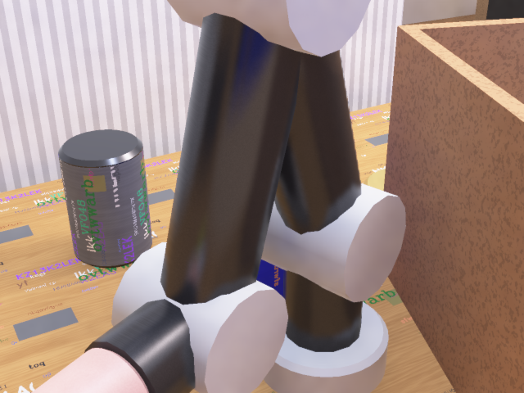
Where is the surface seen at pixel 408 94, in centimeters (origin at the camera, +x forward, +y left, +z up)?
(54.5, -11.3, 7.8)

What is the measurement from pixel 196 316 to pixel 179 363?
0.027m

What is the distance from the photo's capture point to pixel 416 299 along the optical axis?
572 millimetres

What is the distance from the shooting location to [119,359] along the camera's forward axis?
371 millimetres

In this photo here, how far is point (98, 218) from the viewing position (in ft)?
2.043

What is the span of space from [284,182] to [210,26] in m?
0.111

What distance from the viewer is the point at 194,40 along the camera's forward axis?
85.9 centimetres

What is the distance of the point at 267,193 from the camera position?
0.386m

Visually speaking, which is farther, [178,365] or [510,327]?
[510,327]

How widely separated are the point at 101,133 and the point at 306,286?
0.275m

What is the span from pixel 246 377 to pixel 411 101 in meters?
0.248

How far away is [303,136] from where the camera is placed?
1.287ft

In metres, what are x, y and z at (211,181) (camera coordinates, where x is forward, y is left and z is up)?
(0.373, 0.027, 0.008)

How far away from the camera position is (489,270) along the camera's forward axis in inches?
17.38

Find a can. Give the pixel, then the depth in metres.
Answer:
[106,196], 0.613 metres

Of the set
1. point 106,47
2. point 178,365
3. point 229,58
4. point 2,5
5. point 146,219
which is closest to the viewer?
point 229,58

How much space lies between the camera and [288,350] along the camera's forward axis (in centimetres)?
50.0

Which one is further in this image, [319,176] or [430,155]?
[430,155]
